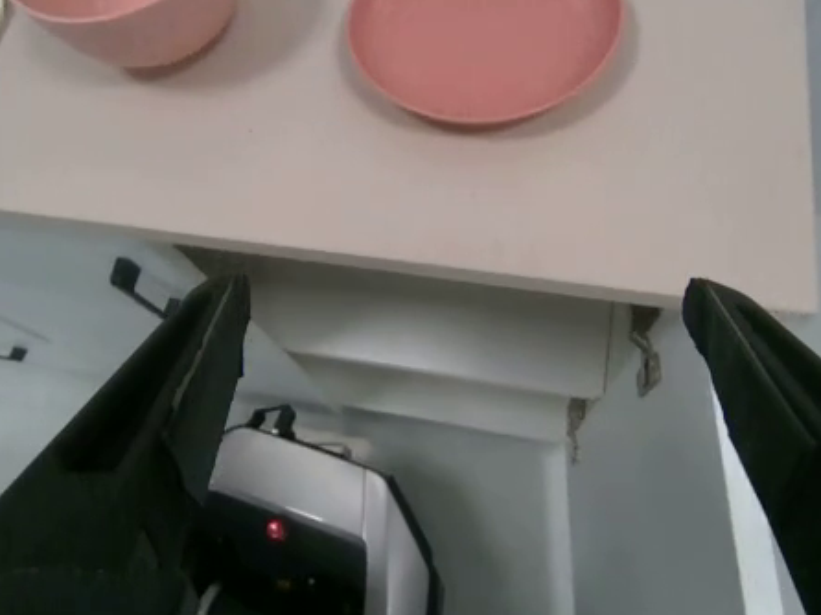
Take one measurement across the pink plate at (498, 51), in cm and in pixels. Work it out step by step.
Real span ≈ 16.3 cm
Edges: (354, 51), (612, 51)
Span in the image = 612 − 354 = 258 px
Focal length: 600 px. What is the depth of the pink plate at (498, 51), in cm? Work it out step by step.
Depth = focal length × real span ÷ span in the image = 600 × 16.3 ÷ 258 = 37.9 cm
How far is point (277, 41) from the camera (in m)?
0.419
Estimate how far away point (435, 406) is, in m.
0.965
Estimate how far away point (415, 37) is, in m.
0.409
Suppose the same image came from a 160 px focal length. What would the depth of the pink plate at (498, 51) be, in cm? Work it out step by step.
Depth = focal length × real span ÷ span in the image = 160 × 16.3 ÷ 258 = 10.1 cm
